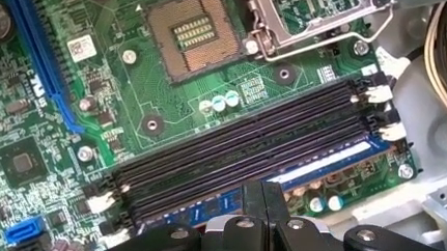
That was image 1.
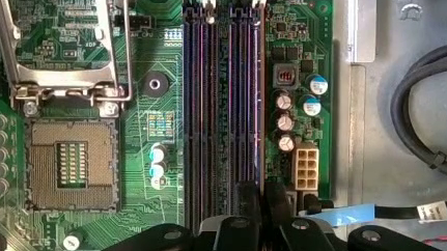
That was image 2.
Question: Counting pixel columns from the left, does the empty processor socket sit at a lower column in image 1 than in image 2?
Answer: no

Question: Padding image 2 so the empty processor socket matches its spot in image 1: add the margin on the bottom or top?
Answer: bottom

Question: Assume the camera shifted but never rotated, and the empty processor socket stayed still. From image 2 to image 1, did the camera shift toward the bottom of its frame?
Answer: yes

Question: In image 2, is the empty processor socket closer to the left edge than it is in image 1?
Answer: yes

